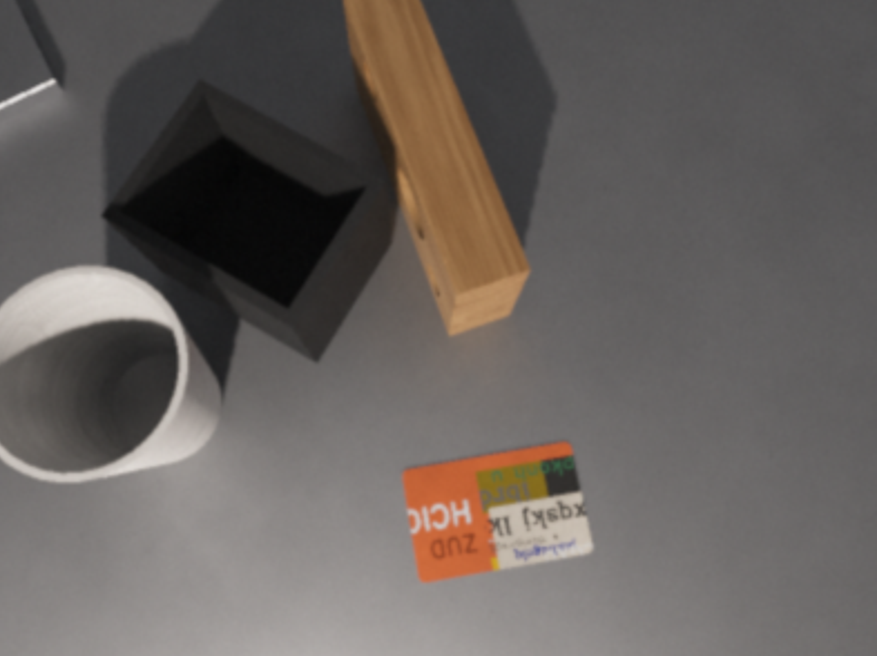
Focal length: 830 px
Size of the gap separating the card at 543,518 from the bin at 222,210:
0.071 m
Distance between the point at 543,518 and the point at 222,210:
0.231 m
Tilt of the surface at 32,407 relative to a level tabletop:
83 degrees
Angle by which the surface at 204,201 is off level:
89 degrees
